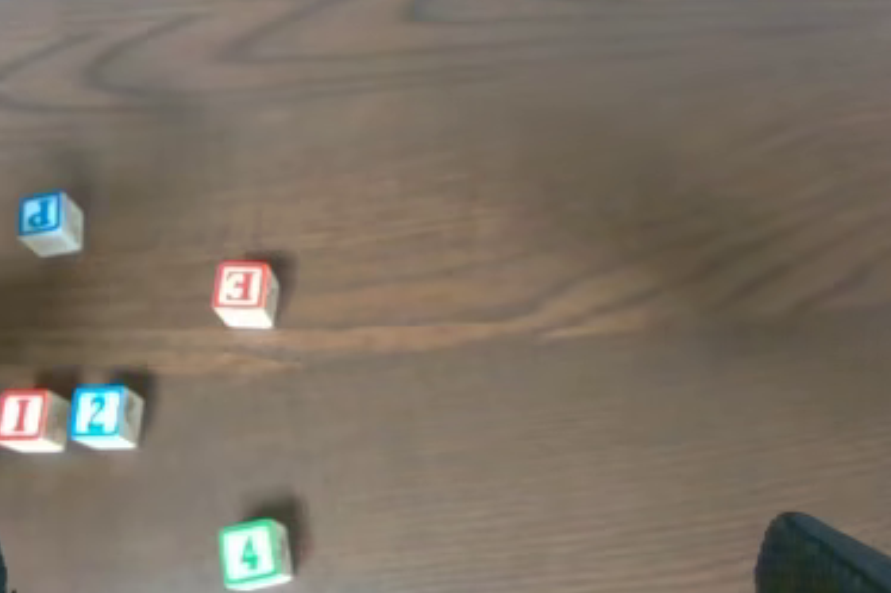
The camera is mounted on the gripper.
Input: Which way should someone move the wooden cube @ (x=29, y=408) so it appears centred left-to-right in the photo, with the camera unchanged?
Output: right
Input: Is rightward gripper motion going to take it toward the blue-faced cube @ (x=108, y=406)? Yes or no?
Output: no
